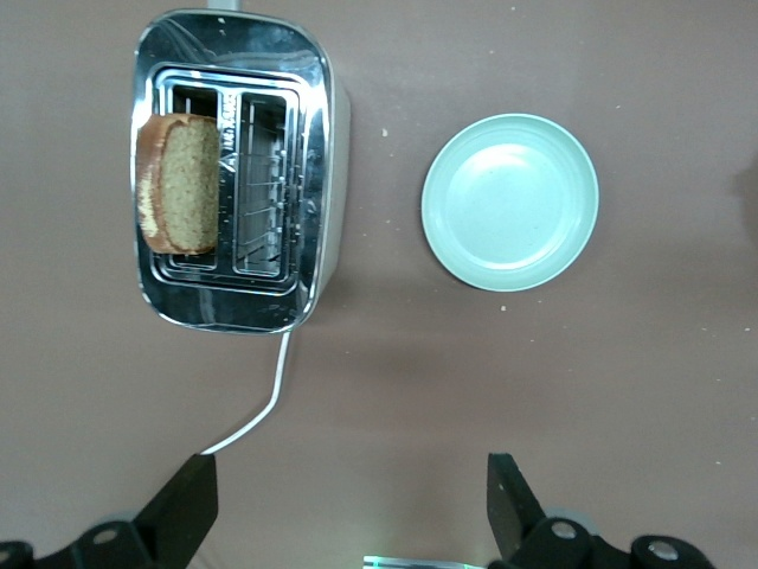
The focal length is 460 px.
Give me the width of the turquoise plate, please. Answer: About 19.7 cm.
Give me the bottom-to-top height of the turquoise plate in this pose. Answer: About 2.0 cm.
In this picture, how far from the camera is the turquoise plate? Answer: About 53.2 cm.
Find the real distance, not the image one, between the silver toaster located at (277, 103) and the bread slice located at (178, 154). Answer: About 8.3 cm.
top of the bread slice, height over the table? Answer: About 23.3 cm.
